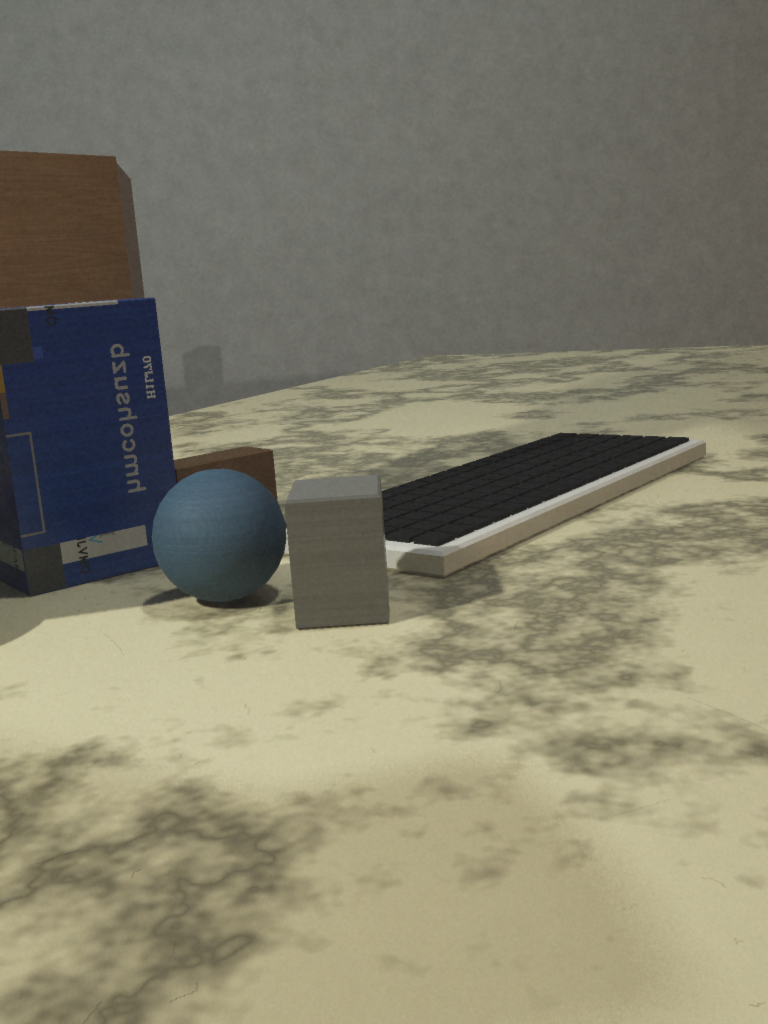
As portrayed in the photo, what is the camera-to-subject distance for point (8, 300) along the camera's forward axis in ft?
4.380

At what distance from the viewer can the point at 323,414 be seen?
4.118 ft

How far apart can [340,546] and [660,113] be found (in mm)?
4041

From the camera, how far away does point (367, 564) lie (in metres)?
0.478

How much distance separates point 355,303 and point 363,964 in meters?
3.895

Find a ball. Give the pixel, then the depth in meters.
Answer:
(219, 535), 0.503 meters

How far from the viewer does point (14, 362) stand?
0.551 meters

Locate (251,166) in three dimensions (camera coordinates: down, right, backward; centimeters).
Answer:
(-125.7, -48.2, -388.1)

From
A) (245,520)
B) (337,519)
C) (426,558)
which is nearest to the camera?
(337,519)

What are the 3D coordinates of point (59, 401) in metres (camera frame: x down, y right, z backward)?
(-0.059, -0.173, -0.568)

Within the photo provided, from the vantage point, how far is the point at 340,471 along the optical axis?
87.7cm

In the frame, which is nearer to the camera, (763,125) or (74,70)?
(74,70)

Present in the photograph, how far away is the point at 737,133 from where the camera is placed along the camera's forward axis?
4.119m

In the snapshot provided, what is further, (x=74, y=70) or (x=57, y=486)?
(x=74, y=70)

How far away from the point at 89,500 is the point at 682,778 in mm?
374

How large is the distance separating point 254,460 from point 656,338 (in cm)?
381.7

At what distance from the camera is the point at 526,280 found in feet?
13.500

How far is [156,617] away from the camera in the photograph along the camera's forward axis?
52.1 cm
